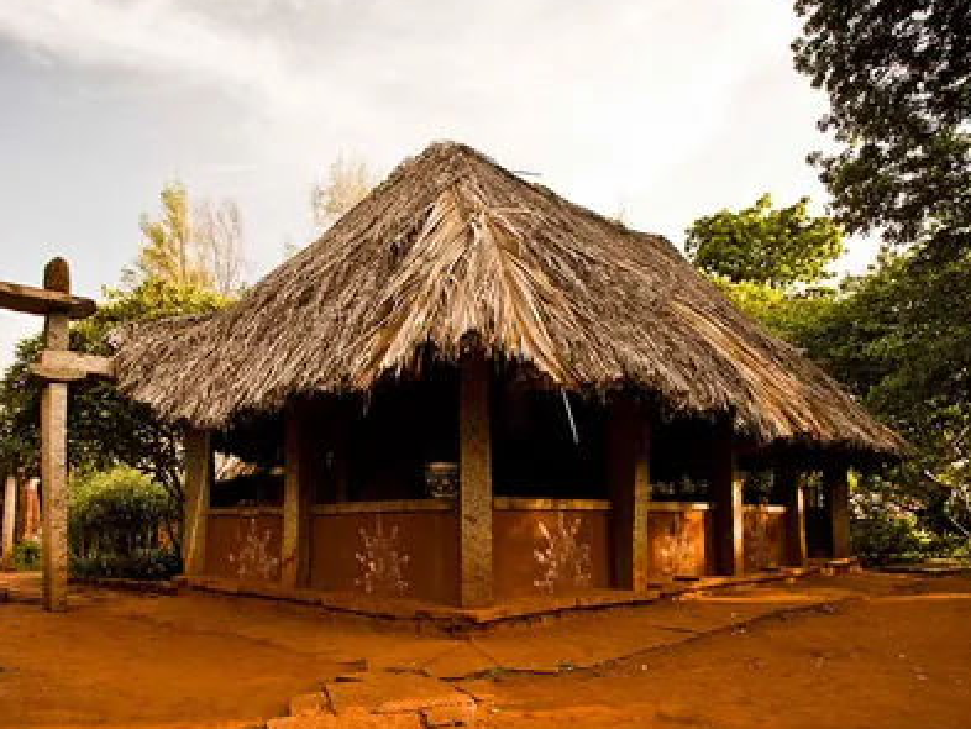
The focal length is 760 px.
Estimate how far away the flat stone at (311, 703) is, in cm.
377.1
